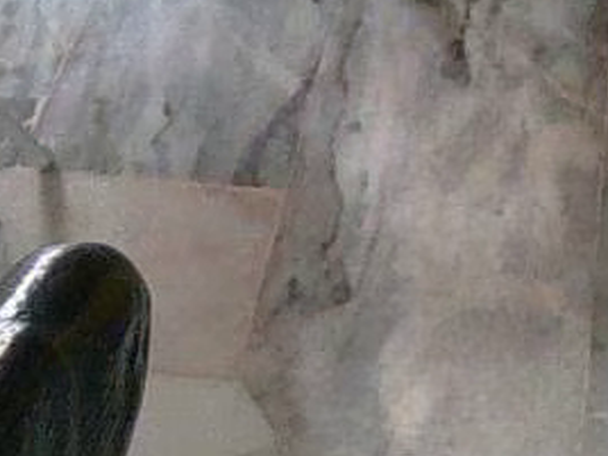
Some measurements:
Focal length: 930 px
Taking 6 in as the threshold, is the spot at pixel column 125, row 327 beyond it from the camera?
No.
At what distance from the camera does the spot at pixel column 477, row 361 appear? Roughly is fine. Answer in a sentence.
Along the camera's viewing axis, the spot at pixel column 477, row 361 is 0.80 m out.
